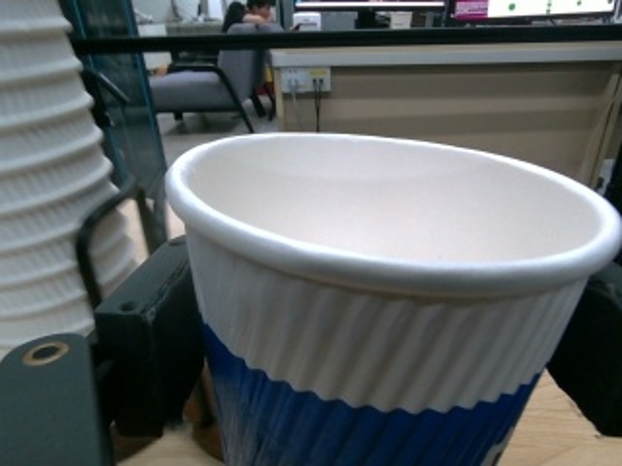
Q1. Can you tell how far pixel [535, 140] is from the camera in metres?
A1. 1.52 m.

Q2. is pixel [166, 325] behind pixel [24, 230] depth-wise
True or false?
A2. False.

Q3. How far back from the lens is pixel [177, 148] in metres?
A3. 2.97 m.

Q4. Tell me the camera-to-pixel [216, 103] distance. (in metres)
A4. 3.12 m.

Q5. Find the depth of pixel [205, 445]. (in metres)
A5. 0.22 m.

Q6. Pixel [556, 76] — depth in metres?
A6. 1.41 m.

